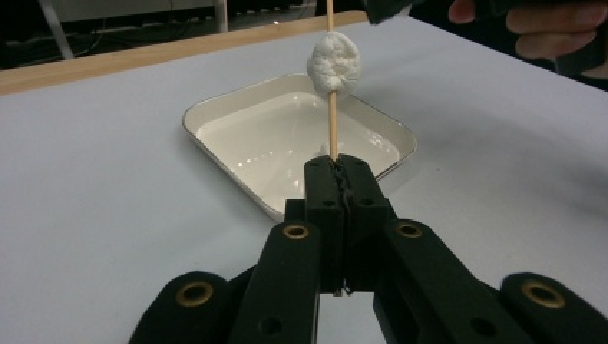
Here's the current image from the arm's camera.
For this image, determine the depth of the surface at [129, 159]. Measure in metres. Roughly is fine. 0.23 metres.
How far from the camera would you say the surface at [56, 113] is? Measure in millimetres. 263 millimetres.
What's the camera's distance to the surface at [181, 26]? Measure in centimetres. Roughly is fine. 193 centimetres.
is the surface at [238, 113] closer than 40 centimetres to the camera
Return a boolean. True
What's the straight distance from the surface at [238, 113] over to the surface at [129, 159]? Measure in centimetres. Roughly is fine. 10 centimetres.
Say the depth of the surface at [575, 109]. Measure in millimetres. 372 millimetres.
